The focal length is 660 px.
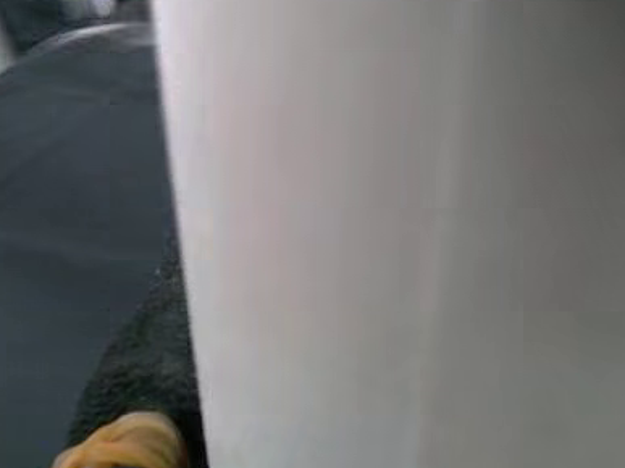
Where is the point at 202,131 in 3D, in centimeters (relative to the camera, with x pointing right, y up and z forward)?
(-1.0, 0.9, 5.9)

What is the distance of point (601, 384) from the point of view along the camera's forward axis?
0.058 metres

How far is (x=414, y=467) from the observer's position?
0.066 m

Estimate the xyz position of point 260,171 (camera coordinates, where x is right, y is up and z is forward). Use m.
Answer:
(-0.004, 0.005, 0.056)

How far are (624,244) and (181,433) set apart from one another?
4.6cm

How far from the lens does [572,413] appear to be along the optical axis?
60 mm

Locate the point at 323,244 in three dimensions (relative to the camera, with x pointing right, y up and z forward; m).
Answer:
(0.001, -0.001, 0.056)

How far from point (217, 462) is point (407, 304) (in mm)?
29

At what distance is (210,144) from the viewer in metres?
0.058

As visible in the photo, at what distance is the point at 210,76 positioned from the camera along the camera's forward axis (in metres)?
0.056

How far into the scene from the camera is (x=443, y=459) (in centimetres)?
6.5

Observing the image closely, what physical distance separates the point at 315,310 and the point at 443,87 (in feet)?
0.075

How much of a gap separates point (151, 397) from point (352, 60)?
0.042m

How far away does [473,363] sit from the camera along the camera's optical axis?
59 millimetres

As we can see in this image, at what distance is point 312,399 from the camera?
0.064 metres

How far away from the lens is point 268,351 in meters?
0.063
